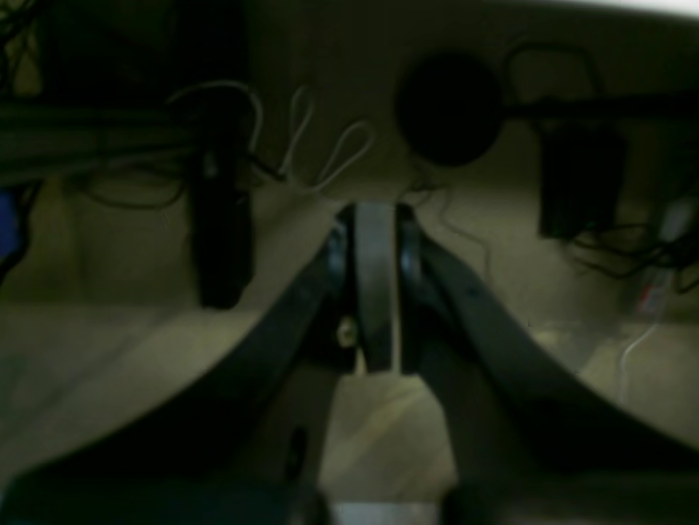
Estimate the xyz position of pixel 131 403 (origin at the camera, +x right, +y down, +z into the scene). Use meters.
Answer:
(-0.529, 0.345, 1.031)

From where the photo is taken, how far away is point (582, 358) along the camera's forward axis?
983 mm

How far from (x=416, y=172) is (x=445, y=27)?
270 millimetres

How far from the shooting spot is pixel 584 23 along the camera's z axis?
2.351 feet

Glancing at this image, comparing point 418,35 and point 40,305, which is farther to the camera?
point 40,305

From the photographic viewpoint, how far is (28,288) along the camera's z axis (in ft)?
3.024

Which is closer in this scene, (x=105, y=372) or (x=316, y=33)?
(x=316, y=33)

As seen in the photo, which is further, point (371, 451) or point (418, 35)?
point (371, 451)

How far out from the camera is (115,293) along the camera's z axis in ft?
3.046

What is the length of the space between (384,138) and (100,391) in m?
0.895

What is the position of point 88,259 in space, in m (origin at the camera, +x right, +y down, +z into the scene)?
(-0.549, -0.005, 0.902)

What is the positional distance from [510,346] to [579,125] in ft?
2.930

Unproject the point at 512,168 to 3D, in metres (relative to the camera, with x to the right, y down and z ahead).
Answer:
(0.345, -0.198, 0.814)

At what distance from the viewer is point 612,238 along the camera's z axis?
0.864 meters

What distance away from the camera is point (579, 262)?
34.98 inches

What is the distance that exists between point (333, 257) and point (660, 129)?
3.222 ft

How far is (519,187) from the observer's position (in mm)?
828

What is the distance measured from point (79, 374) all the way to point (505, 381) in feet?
3.846

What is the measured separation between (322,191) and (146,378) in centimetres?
62.8

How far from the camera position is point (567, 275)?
0.902 metres

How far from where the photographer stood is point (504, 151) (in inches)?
31.55
